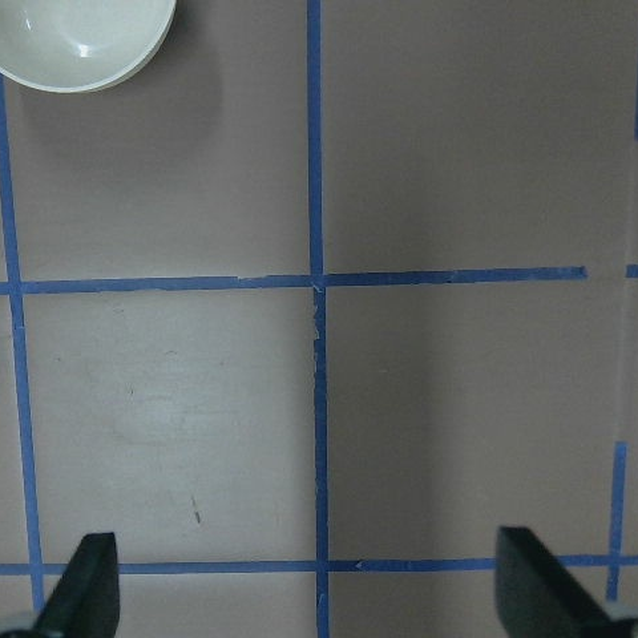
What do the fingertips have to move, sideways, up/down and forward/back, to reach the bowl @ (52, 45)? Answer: Left: 166 millimeters, up: 228 millimeters, forward: 326 millimeters
